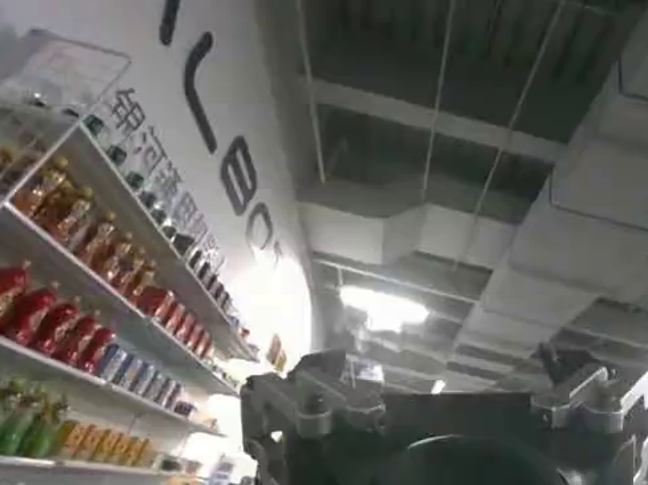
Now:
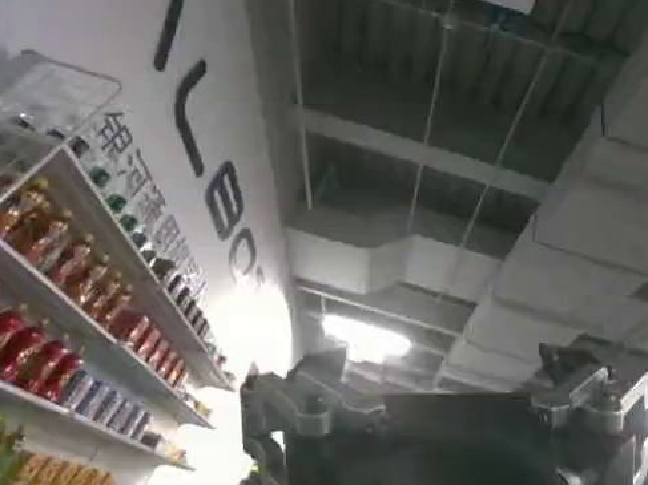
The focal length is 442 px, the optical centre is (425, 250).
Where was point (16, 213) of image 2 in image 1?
[40, 193]
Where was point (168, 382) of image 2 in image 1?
[196, 354]
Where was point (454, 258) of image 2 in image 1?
[469, 225]
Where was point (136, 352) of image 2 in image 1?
[164, 327]
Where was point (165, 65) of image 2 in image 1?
[171, 39]
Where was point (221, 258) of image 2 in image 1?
[238, 233]
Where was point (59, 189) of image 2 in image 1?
[79, 168]
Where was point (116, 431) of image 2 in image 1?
[151, 400]
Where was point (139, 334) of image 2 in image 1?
[165, 309]
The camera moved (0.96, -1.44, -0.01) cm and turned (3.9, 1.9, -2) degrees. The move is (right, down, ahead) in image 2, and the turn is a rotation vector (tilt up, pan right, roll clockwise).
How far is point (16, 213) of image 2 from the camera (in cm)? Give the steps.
Same point in image 1: (40, 193)
Lens distortion: too large to triangulate
Depth by eye ≈ 128.9 cm
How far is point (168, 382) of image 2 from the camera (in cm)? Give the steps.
Same point in image 1: (196, 354)
Lens distortion: small
With the camera's turn undone = (196, 354) rotated by (-3.9, -1.9, 2) degrees = (168, 380)
Parallax in y = 380 − 382 = -2 px, too small to triangulate
Depth by eye ≈ 262.8 cm
